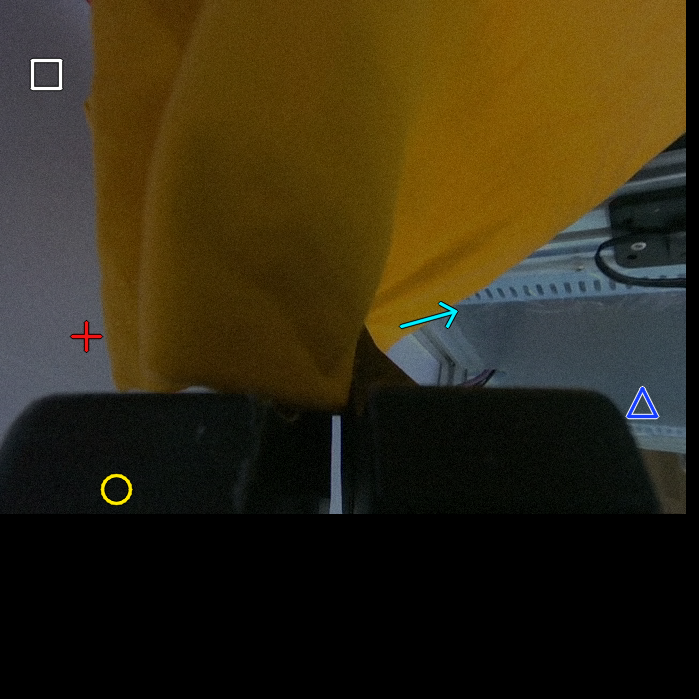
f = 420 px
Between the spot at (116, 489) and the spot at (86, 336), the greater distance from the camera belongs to the spot at (86, 336).
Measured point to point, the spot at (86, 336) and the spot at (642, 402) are 24 inches apart.
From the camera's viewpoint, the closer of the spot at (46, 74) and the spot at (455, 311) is the spot at (46, 74).
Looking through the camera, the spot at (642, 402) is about 20 inches away.
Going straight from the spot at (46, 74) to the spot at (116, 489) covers 9 inches.
